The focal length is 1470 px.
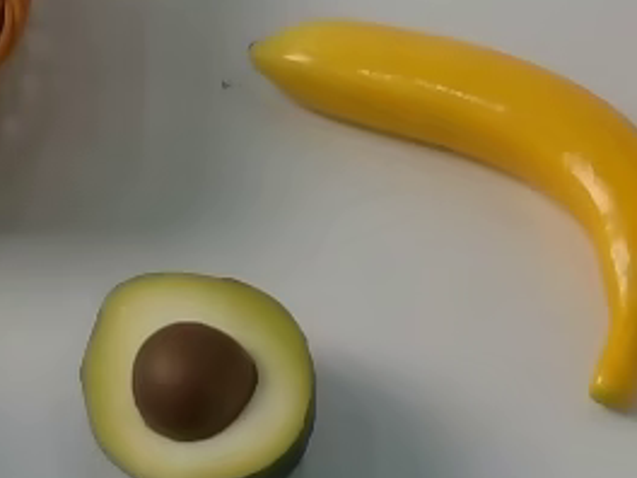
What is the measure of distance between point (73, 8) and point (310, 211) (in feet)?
0.47

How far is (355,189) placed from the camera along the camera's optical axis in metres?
0.51

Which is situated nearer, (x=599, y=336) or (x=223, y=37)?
(x=599, y=336)

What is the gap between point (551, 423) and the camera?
0.45 meters

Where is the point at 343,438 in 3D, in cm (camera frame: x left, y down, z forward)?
(-0.8, 6.0, 44.3)

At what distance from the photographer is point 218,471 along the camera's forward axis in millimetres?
395

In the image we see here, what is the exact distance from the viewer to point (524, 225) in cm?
50.1

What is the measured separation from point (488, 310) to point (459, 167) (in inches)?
2.56

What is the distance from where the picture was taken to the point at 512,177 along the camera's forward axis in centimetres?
51.5

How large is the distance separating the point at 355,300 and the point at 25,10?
141mm

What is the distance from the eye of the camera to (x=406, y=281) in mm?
485

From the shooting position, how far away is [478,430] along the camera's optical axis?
17.52 inches

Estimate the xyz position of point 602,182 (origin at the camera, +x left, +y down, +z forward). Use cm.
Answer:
(-9.3, -1.9, 47.7)

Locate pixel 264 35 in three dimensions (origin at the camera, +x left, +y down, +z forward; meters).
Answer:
(0.021, -0.079, 0.568)

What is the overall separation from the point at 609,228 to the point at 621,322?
0.04 meters

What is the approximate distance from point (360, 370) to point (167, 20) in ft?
0.61

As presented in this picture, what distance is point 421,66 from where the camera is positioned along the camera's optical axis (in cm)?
51.6

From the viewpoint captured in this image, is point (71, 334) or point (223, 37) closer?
point (71, 334)

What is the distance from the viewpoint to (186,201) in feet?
1.67

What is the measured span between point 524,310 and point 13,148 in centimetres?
18.9

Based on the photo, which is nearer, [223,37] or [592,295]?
[592,295]
